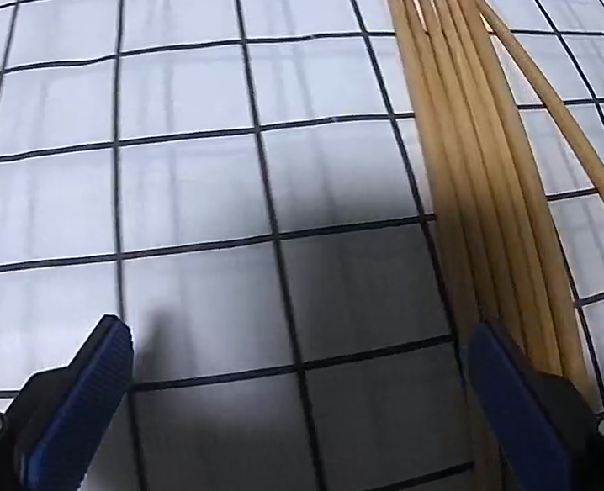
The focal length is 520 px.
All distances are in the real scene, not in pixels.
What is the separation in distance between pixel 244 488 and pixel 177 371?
37 millimetres

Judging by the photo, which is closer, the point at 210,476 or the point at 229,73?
the point at 210,476

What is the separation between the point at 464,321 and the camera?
149mm

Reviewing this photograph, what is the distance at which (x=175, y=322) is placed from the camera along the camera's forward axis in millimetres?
142

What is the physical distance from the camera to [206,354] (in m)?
0.140

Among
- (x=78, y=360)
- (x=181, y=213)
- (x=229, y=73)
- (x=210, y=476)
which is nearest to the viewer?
(x=78, y=360)

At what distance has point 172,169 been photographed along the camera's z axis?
15.9 centimetres

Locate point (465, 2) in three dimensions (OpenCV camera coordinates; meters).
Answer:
(0.071, -0.103, 0.196)

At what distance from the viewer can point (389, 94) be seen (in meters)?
0.177

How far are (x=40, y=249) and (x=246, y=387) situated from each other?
2.95 inches

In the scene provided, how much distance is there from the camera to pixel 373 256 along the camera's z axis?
0.155 meters

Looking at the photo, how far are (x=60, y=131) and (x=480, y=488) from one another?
0.573 feet

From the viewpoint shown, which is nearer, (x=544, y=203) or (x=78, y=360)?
(x=78, y=360)

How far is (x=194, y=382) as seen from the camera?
13.7 cm

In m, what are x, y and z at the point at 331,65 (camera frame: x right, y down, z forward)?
(0.011, -0.065, 0.179)

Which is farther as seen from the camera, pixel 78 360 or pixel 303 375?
pixel 303 375

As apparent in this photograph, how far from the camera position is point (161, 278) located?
0.479ft

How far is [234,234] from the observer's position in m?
0.153

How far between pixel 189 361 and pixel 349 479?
2.16 inches

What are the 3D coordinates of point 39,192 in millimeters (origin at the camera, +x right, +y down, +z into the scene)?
(-85, -15, 151)

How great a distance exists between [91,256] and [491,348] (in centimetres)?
11.3

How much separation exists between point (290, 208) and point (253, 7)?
8.8cm

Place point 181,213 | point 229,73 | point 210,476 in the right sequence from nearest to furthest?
point 210,476 → point 181,213 → point 229,73
